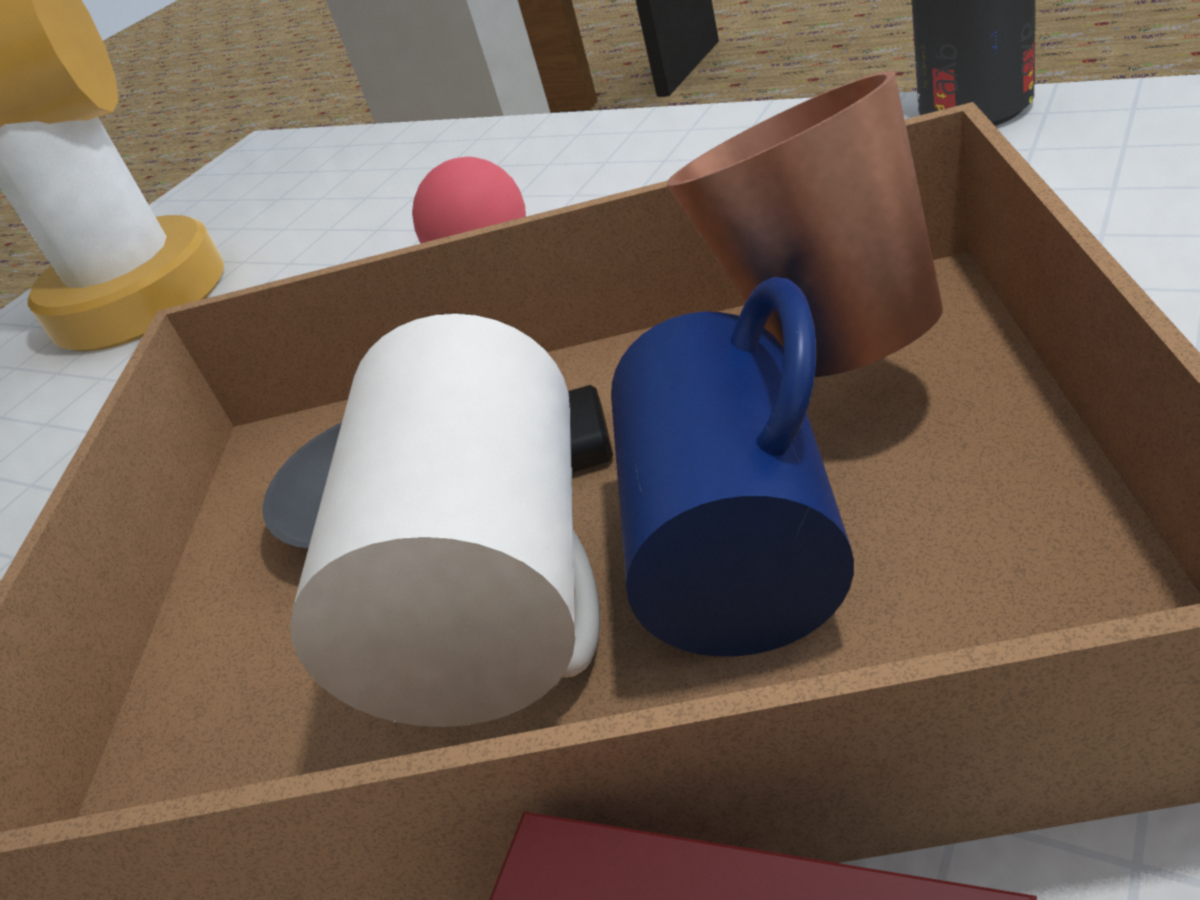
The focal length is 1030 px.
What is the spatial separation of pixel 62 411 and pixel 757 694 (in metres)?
0.526

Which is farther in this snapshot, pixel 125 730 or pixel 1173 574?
pixel 125 730

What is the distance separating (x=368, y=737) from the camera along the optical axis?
0.362m

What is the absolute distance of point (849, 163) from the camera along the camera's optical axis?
13.65 inches

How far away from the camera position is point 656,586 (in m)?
0.325

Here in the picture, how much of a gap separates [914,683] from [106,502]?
335 millimetres

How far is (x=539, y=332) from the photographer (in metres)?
0.520

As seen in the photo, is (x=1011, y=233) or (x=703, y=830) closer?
(x=703, y=830)

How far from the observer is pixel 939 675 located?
0.784 feet

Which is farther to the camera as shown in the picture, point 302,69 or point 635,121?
point 302,69

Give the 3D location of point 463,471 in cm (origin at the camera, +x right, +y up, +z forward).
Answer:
(-3.8, -0.6, 28.9)

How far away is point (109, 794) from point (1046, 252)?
401 millimetres

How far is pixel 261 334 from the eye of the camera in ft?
1.687

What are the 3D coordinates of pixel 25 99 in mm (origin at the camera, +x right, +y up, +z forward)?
(-329, 201, 589)

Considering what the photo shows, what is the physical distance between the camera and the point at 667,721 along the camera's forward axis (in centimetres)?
24.8

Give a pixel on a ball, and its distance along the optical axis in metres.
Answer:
(464,198), 0.574 metres

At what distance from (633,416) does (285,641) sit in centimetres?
17.1

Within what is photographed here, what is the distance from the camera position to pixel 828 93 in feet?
1.337
